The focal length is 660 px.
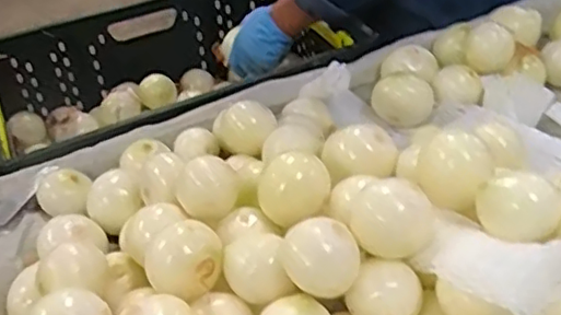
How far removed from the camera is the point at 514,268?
0.522 metres

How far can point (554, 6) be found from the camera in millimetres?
1058

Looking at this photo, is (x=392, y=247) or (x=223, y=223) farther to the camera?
(x=223, y=223)

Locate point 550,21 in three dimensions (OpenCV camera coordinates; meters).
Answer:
(0.415, -0.208, 1.056)

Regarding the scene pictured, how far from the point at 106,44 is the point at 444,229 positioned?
33.04 inches

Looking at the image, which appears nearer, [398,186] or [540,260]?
[540,260]

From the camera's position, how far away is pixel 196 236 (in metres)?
0.630

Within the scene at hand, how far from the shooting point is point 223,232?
0.675 m

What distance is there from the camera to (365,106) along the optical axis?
0.944 meters

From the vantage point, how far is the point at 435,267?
1.867ft

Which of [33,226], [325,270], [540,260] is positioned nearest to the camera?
[540,260]

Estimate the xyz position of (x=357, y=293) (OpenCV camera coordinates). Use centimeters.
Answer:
(6.9, 12.3, 59.3)

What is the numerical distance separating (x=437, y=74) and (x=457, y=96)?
42mm

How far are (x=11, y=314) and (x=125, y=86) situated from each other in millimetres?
591

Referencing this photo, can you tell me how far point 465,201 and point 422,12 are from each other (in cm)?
49.5

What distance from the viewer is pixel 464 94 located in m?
0.939

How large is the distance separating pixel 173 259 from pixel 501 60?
1.870 ft

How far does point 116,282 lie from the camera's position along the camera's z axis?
26.34 inches

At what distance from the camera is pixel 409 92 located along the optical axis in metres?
0.904

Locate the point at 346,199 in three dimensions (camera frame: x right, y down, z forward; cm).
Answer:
(6.5, 4.2, 65.9)

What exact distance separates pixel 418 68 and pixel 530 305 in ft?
1.707

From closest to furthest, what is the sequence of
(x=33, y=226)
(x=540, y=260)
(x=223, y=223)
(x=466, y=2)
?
(x=540, y=260), (x=223, y=223), (x=33, y=226), (x=466, y=2)

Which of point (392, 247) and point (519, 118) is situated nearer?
point (392, 247)
